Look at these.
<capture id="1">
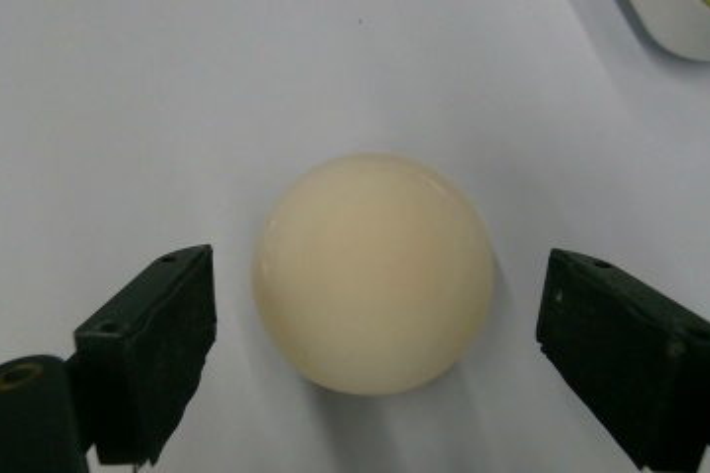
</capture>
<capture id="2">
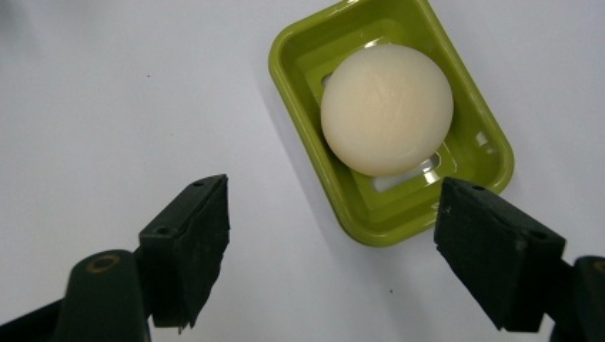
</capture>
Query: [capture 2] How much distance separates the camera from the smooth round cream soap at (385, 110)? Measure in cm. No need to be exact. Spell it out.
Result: Fifteen centimetres
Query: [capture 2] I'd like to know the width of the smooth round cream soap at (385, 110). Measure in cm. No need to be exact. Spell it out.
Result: Seven centimetres
